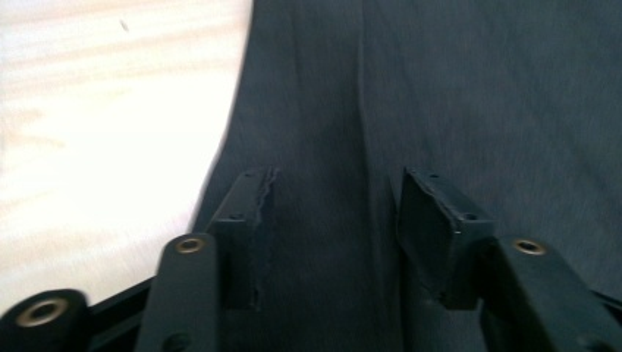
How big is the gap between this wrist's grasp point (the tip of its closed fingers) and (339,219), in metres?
0.012

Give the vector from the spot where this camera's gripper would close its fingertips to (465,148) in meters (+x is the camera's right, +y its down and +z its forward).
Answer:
(0.050, -0.018, 0.010)

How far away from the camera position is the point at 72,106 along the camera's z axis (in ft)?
0.499

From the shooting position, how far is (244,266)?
72mm

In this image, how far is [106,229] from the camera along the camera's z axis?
12.6 cm

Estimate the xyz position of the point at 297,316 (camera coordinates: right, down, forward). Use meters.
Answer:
(-0.004, 0.040, 0.092)

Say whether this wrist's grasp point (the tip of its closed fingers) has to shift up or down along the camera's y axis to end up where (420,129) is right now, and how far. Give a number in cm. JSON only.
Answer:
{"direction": "up", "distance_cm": 2.6}

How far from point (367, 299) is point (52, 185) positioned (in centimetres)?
13.6

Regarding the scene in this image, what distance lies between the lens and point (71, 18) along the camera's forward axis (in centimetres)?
17.7

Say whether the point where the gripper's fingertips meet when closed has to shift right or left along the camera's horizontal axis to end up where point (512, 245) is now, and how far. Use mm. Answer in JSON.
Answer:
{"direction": "right", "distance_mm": 33}

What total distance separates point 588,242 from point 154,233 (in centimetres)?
15.6

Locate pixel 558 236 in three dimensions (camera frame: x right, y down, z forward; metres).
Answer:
(0.083, 0.020, 0.106)

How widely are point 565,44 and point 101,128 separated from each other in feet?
0.765

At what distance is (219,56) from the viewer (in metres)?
0.169

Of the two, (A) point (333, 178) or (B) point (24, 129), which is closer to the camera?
(A) point (333, 178)

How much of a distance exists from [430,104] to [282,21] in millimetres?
88

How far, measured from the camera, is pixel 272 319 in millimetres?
91

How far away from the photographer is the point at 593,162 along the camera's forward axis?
125mm

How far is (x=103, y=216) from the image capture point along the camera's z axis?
128mm

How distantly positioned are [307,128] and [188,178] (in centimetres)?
5.6

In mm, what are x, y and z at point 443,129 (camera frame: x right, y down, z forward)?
(53, -19, 127)

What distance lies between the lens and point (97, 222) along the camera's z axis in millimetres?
127

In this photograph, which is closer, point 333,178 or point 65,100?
point 333,178

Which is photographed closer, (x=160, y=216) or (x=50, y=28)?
(x=160, y=216)

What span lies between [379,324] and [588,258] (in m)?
0.073
